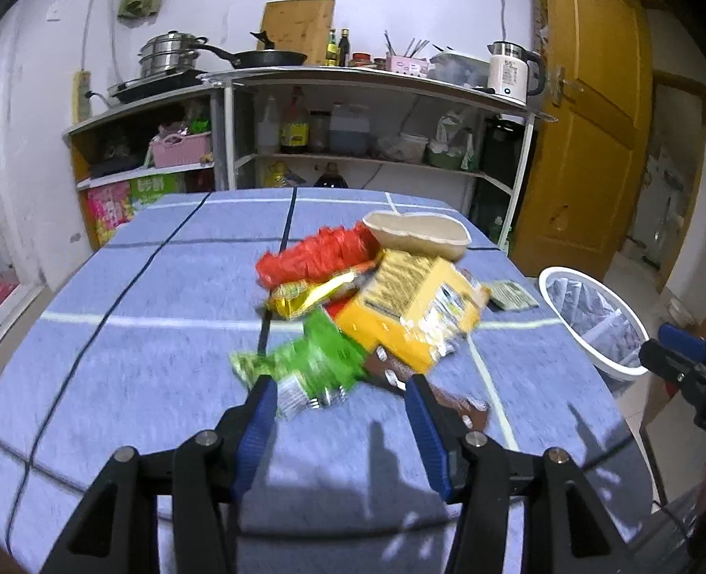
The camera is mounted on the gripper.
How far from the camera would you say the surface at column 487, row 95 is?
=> About 702 mm from the camera.
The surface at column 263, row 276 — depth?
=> About 253 mm.
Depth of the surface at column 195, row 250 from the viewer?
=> It's about 312 mm away.
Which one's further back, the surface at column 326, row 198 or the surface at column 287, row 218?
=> Looks like the surface at column 326, row 198.
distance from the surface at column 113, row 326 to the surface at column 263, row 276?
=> My estimate is 150 mm.
